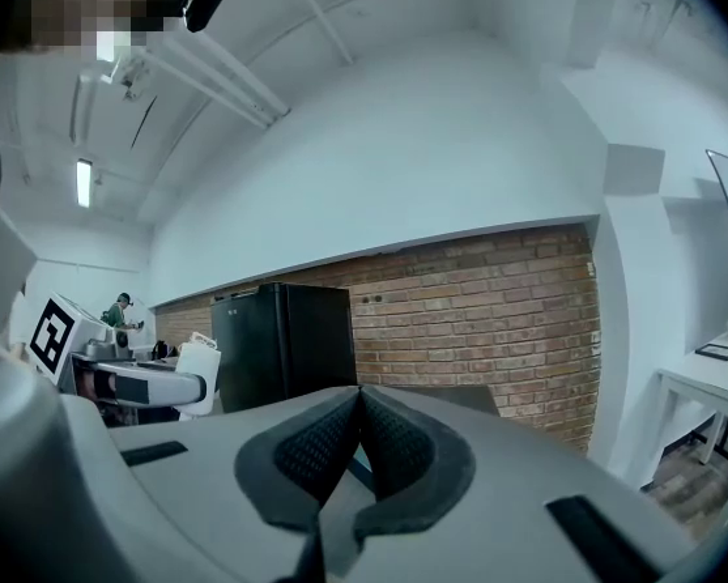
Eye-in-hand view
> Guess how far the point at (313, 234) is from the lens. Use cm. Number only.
102.3
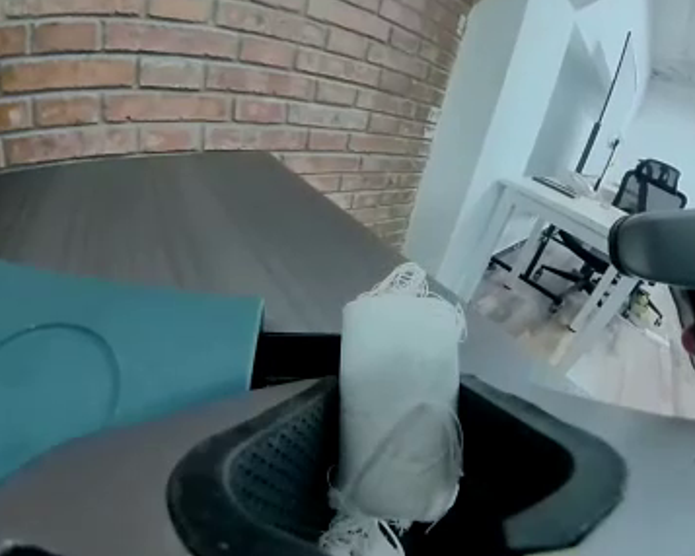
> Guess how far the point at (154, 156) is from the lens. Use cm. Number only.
47.8
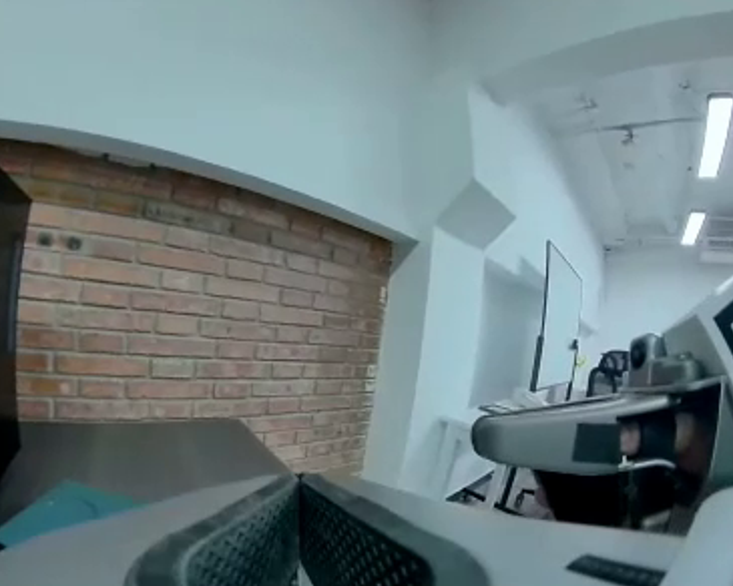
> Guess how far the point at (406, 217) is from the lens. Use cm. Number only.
113.7
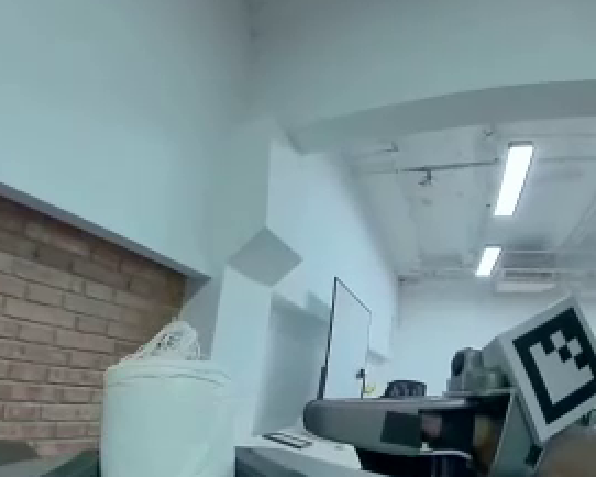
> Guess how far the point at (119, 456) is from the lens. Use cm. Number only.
7.4
